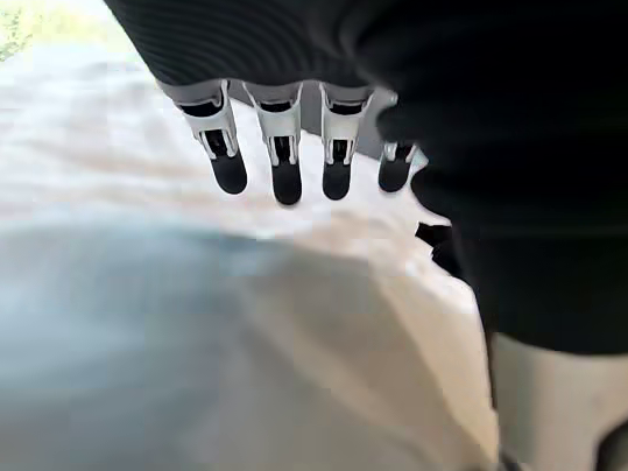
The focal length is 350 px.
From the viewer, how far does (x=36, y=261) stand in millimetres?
126

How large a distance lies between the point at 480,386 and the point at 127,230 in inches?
6.18

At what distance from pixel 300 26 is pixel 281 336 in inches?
3.90

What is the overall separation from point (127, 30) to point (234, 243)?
3.93 inches

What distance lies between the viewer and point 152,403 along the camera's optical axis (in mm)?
99

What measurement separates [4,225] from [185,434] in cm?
11.0

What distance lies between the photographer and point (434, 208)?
0.063 meters

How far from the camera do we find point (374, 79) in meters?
0.063

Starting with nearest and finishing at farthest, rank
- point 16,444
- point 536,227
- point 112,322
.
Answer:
point 536,227, point 16,444, point 112,322

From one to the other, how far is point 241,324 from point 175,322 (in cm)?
2.3

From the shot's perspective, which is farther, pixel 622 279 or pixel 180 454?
pixel 180 454

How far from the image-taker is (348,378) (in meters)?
0.124

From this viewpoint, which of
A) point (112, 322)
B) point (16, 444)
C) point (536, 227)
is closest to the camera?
point (536, 227)

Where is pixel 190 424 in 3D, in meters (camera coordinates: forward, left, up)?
(0.098, 0.034, -0.053)

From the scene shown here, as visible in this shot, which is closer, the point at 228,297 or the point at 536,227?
the point at 536,227

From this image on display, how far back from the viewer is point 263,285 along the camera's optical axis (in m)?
0.147

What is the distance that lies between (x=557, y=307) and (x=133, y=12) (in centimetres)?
9.5

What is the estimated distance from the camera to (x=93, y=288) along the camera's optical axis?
0.404ft

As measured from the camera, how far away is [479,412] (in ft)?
0.427

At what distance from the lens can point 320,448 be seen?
10.3 centimetres

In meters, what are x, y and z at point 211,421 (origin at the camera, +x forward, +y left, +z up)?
(0.100, 0.029, -0.053)

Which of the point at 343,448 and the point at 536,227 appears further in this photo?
the point at 343,448

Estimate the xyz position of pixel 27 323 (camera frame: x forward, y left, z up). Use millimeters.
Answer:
(107, 89, -27)
